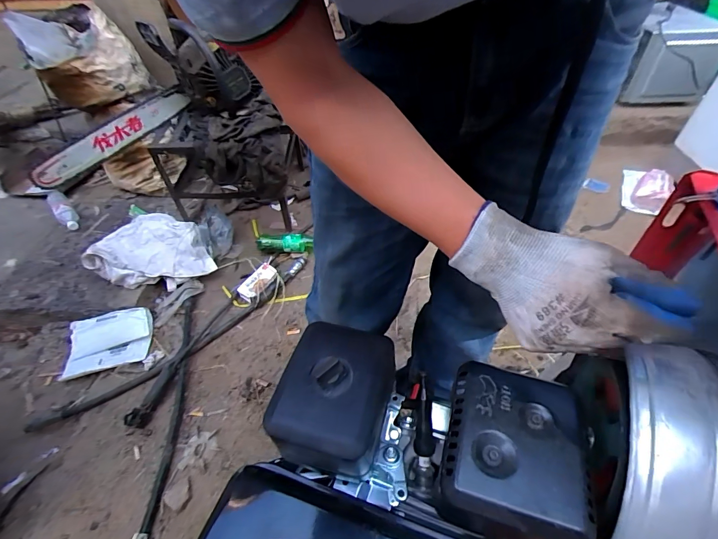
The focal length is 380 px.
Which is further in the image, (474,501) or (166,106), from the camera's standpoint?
(166,106)

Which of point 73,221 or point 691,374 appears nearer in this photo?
point 691,374

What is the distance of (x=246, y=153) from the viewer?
106.5cm

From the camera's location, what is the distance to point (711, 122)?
119.1cm

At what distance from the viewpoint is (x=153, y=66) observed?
54.15 inches

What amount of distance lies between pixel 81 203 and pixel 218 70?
87.3 cm

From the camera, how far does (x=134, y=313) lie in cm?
112.3

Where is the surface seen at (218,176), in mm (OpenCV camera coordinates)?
(-402, -266, 1079)

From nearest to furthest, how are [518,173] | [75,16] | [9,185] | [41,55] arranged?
[518,173]
[41,55]
[75,16]
[9,185]

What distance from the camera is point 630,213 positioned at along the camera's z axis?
130.3 centimetres

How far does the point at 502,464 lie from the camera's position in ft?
0.983

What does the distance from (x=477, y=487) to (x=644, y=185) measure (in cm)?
145.2

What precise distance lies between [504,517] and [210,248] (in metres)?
1.164

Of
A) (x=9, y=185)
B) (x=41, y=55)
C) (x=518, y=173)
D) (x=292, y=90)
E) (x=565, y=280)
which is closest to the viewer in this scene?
(x=565, y=280)

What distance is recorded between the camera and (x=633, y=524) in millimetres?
257

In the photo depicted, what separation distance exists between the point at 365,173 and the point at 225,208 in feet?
3.951

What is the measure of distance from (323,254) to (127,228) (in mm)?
902

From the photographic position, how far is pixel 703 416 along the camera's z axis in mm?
263

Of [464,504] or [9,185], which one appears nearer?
[464,504]

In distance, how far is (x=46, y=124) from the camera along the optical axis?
156.2 centimetres

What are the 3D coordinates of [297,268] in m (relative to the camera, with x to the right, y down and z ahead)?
(-0.203, -0.002, 1.238)

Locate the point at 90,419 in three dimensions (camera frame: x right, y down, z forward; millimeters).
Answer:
(-718, 402, 1011)

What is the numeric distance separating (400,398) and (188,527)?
680 mm
